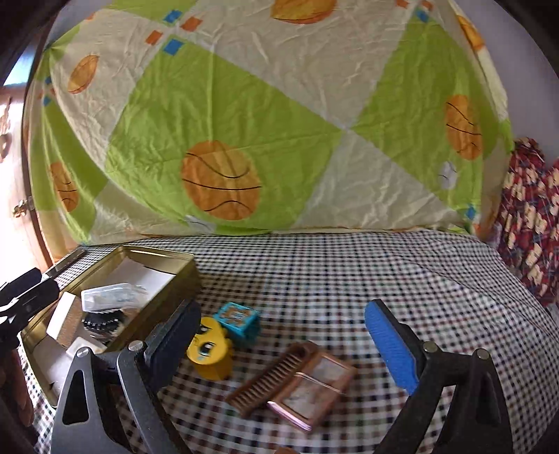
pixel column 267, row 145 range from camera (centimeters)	34.8
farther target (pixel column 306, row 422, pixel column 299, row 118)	pixel column 299, row 118
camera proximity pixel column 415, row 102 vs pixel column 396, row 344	pixel column 396, row 344
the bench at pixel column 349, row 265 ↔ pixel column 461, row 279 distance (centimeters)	20.4
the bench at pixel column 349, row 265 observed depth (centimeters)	33.2
